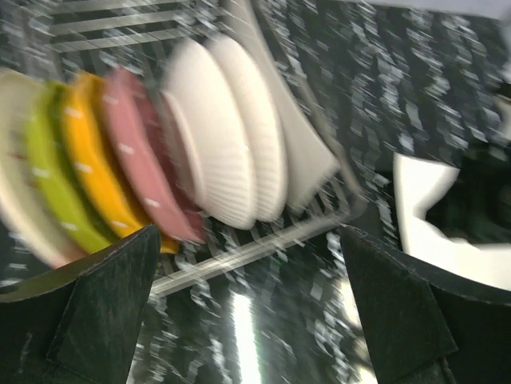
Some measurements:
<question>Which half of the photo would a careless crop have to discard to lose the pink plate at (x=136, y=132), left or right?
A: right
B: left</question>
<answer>B</answer>
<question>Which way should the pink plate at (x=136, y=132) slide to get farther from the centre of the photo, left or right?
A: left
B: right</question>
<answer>A</answer>
